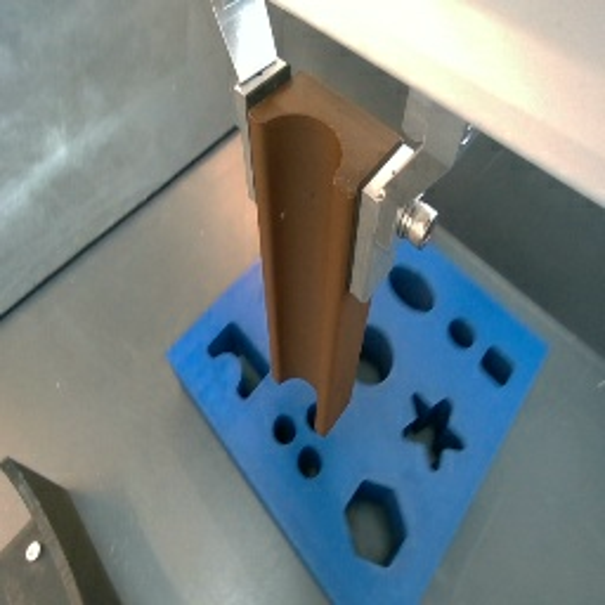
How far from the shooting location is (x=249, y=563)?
0.282 metres

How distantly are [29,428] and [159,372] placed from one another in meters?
0.118

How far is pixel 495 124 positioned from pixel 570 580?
31.8cm

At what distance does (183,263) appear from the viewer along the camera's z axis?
404mm

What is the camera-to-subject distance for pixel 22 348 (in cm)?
36.4

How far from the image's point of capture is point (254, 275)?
335 millimetres

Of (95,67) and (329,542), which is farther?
(95,67)

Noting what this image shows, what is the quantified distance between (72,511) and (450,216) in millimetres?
414

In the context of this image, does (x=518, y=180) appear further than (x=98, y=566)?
Yes

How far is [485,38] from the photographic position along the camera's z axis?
70 mm

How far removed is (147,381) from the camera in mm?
347

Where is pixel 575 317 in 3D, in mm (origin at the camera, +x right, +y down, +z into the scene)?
(266, 11, 348)

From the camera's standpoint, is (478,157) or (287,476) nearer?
(287,476)

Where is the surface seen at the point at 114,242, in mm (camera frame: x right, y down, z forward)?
(-206, -51, 418)

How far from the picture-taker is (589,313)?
1.106 ft

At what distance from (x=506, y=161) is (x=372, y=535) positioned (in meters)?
0.275

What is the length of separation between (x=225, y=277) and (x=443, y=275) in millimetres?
217

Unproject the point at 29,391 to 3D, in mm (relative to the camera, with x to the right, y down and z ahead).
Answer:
(-251, 63, 345)

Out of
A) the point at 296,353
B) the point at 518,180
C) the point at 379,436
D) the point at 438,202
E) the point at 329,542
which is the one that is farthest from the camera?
the point at 438,202

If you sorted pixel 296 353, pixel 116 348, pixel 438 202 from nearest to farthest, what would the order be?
pixel 296 353 < pixel 116 348 < pixel 438 202

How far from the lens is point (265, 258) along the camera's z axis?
163 millimetres

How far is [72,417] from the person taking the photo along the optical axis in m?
0.333

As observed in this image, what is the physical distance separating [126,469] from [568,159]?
0.339m
